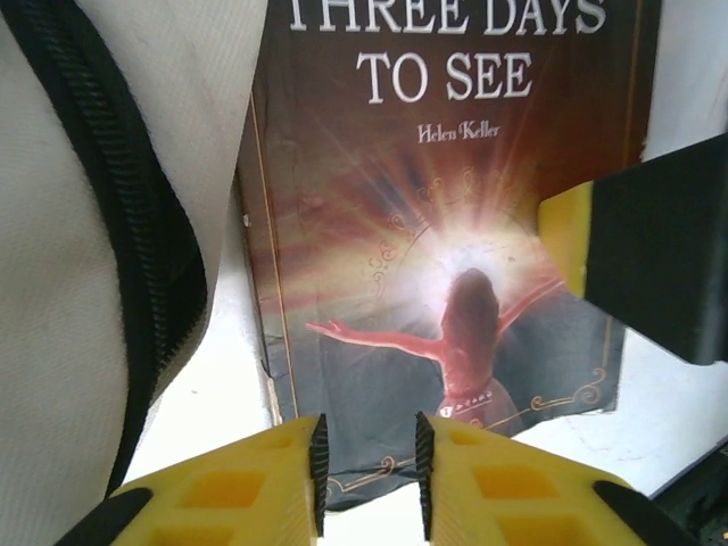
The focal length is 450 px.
If this photo were flipped upside down, would the book near [413, 125] appear above the black zipper near [163, 287]?
No

If this photo were flipped upside down, would the book near [413, 125] appear below the black zipper near [163, 287]?
Yes

If the book near [413, 125] and the black zipper near [163, 287] swapped places, would the book near [413, 125] end up farther right in the picture?
No

After a quarter turn counterclockwise, is the black zipper near [163, 287] above or below the book near [413, 125]?
Below

Is the claim 'the black zipper near [163, 287] is nearer the camera than the book near [413, 125]' true?
Yes

